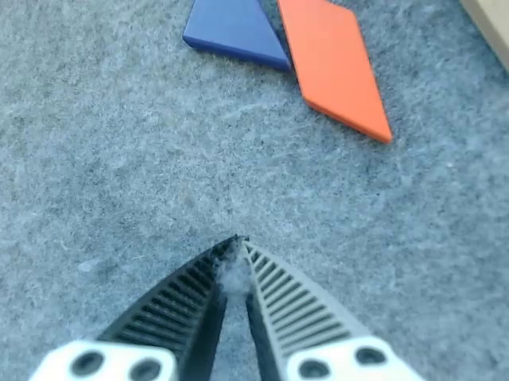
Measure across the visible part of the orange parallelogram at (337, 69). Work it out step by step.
Physical size ≈ 2.5 cm
Edge pixels: (299, 81), (368, 60)
Apparent size = √((368 − 299)² + (81 − 60)²) = 72 px
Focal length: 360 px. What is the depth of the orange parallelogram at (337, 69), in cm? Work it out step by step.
Depth = focal length × physical size / apparent size = 360 × 2.5 / 72 = 12.5 cm
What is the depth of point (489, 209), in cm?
11.8
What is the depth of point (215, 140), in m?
0.15
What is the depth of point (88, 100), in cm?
16.7
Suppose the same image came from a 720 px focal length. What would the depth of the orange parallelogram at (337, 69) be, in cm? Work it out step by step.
Depth = focal length × physical size / apparent size = 720 × 2.5 / 72 = 25.0 cm
